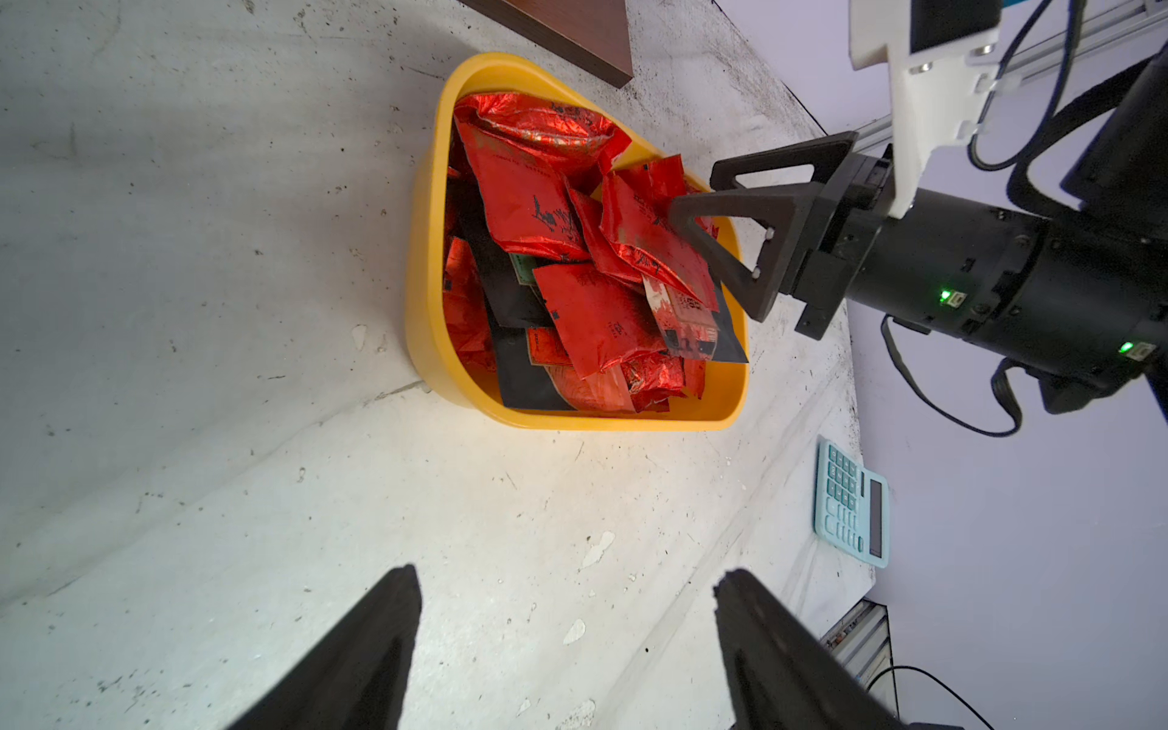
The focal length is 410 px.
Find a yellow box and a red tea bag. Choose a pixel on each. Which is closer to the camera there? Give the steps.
Yellow box: pixel (493, 72), depth ≈ 18.5 cm
Red tea bag: pixel (602, 317), depth ≈ 20.6 cm
Compare the depths: 18.5 < 20.6
Closer to the camera: yellow box
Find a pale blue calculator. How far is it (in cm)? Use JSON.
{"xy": [849, 488], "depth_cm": 55.6}
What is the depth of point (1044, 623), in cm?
53.5
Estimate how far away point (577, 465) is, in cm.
27.5
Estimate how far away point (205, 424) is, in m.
0.157
